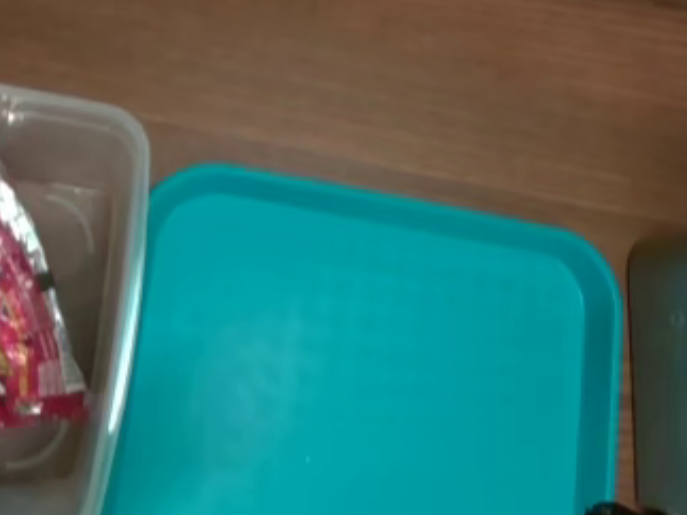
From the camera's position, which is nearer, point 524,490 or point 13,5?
point 13,5

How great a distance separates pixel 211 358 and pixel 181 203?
3.52 inches

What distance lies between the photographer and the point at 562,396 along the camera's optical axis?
447 mm

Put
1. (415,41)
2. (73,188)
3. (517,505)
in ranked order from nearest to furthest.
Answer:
(73,188), (517,505), (415,41)

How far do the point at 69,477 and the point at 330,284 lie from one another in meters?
0.180

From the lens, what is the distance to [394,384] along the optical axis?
41.1cm

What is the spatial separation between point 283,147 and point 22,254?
0.545 ft

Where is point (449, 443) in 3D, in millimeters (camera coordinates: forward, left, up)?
(416, -62, -110)

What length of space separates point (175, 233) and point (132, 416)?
104 mm

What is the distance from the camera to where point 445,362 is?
42.5 centimetres

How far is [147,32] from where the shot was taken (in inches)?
15.81

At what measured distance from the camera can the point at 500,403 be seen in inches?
17.03

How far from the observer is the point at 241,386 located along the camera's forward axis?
14.99 inches

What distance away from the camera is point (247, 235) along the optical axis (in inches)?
15.62

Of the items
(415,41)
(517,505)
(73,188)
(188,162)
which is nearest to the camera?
(73,188)

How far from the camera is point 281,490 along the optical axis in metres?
0.378

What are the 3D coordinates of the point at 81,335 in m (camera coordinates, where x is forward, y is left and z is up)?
(0.355, 0.140, -0.042)

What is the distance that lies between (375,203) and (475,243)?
0.072m

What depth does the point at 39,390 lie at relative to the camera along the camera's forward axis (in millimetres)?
329

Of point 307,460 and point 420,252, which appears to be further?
point 420,252

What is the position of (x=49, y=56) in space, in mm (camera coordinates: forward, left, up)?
(380, 168, 115)

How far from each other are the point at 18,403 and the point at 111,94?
18.1 centimetres

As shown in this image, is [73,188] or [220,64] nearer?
[73,188]
